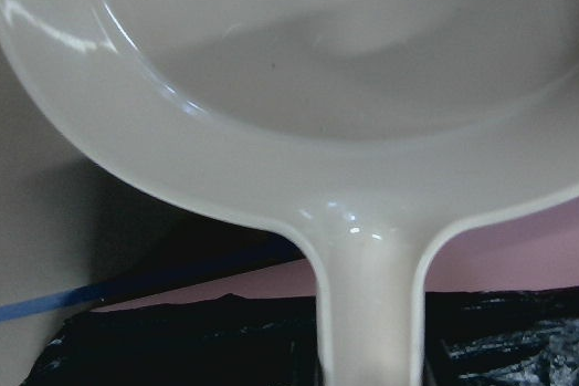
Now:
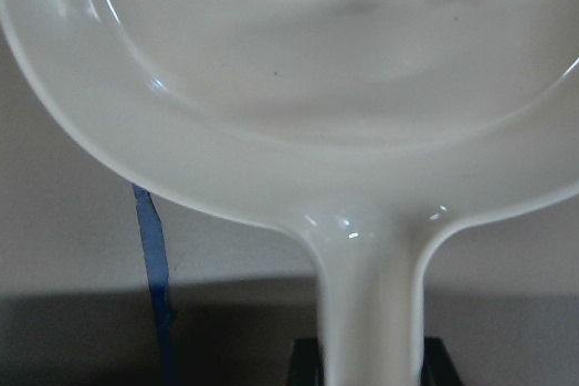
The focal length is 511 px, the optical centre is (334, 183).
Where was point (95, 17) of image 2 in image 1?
out of view
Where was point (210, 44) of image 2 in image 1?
out of view
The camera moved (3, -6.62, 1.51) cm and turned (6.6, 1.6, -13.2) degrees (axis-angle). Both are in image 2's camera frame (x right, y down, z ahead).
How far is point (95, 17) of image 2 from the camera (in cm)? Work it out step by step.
Same point in image 1: out of view, so can't triangulate
Depth by eye ≈ 18.2 cm
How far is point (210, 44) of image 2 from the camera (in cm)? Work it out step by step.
Same point in image 1: out of view, so can't triangulate
Depth by eye ≈ 18.9 cm
